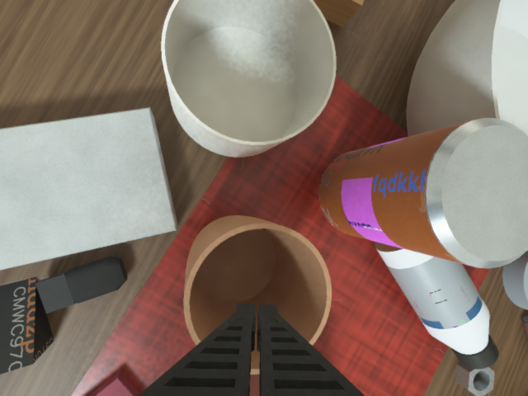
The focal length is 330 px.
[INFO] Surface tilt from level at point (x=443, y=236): 46°
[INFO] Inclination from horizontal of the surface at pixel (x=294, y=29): 90°
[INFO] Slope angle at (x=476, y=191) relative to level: 0°
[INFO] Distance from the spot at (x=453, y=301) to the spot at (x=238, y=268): 15.1 cm
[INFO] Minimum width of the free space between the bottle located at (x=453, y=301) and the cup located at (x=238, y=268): 7.0 cm
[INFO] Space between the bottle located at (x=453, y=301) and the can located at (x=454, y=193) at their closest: 0.6 cm
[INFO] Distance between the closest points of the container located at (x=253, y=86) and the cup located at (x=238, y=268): 4.0 cm
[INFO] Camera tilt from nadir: 13°
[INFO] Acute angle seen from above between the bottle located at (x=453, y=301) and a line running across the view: 56°
